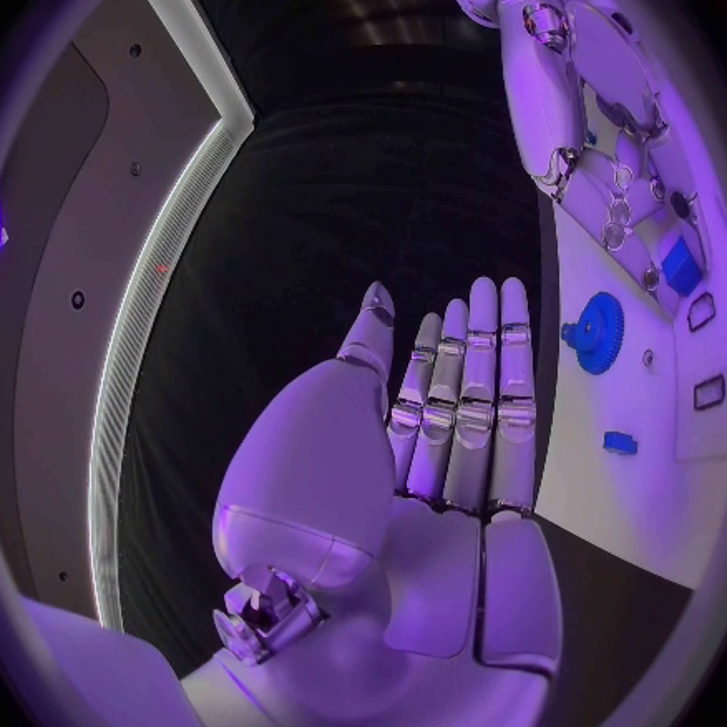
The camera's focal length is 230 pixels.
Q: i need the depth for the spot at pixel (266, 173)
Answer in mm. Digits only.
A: 908
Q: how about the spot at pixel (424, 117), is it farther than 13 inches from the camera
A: yes
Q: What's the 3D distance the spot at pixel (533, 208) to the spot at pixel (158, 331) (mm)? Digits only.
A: 1726
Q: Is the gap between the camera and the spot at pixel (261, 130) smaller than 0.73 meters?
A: no
